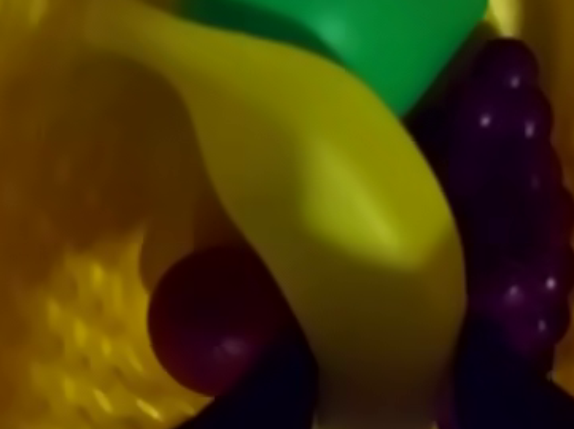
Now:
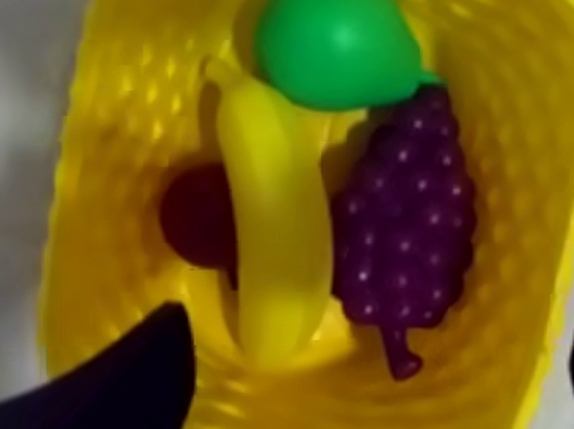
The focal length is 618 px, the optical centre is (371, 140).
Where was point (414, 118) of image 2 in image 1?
[479, 110]
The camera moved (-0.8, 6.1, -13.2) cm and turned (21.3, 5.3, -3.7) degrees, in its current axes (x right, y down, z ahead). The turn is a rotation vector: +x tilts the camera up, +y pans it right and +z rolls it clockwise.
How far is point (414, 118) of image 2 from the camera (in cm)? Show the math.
Same point in image 1: (479, 110)
Lens distortion: small
Corrected for the turn = (479, 110) rotated by (-21.3, -5.3, 3.7) degrees = (419, 352)
Parallax in y = 352 - 118 = 234 px
Pixels from centre = 352 - 140 = 212 px
Depth = (focal length · move down - pixels from centre · move ahead) / parallax = (618 · 6.1 - 212 · (-13.2)) / 234 = (3769.8 - (-2798.4)) / 234 = 6568.2 / 234 = 28.1 cm
